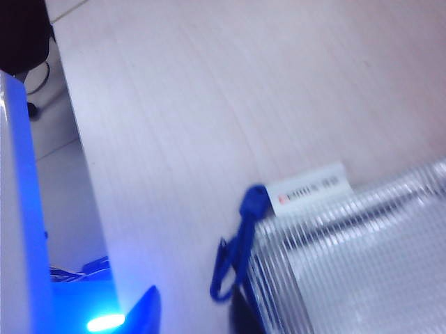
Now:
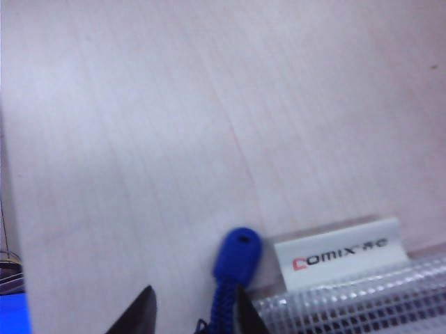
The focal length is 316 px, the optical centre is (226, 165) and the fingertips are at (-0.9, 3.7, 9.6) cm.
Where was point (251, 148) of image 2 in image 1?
[250, 130]
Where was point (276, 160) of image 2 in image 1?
[266, 136]
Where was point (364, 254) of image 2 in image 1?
[324, 188]
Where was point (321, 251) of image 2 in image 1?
[296, 188]
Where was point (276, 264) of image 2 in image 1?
[269, 201]
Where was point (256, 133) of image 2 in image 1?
[252, 120]
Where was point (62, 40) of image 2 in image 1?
[113, 67]
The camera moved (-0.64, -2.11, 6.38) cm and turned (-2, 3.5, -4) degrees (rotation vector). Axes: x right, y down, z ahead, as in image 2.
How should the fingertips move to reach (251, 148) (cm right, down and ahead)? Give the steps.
In image 1: (250, 130)
Lens distortion: small
With the camera's turn undone = (250, 130) rotated by (2, -3.5, 4) degrees = (233, 120)
Shift in y = 120 - 148 = -28 px
Pixels from centre = 120 - 165 = -45 px
Depth = (focal length × move down - pixels from centre × move ahead) / shift = (316 × (-2.11) - (-45) × 6.38) / (-28) = (-666.76 - (-287.1)) / (-28) = -379.66 / (-28) = 13.6 cm
Right of the camera = (x - centre x) × depth / focal length = (251 - 226) × 13.6 / 316 = 1.1 cm
Down from the camera = (y - centre y) × depth / focal length = (148 - 165) × 13.6 / 316 = -0.7 cm
From the fingertips = (right, down, depth) - fingertips = (1.1, -0.7, 13.6) - (-0.9, 3.7, 9.6) = (2.0, -4.4, 4.0) cm
Between the fingers? no
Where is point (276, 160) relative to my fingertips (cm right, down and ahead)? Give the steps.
In image 1: (266, 136)
Lens distortion: small
With the camera's turn undone = (266, 136) rotated by (2, -3.5, 4) degrees = (249, 127)
Shift in y = 127 - 160 = -33 px
Pixels from centre = 127 - 165 = -38 px
Depth = (focal length × move down - pixels from centre × move ahead) / shift = (316 × (-2.11) - (-38) × 6.38) / (-33) = (-666.76 - (-242.44)) / (-33) = -424.32 / (-33) = 12.9 cm
Right of the camera = (x - centre x) × depth / focal length = (276 - 226) × 12.9 / 316 = 2.0 cm
Down from the camera = (y - centre y) × depth / focal length = (160 - 165) × 12.9 / 316 = -0.2 cm
From the fingertips = (right, down, depth) - fingertips = (2.0, -0.2, 12.9) - (-0.9, 3.7, 9.6) = (2.9, -3.9, 3.3) cm
Between the fingers? no
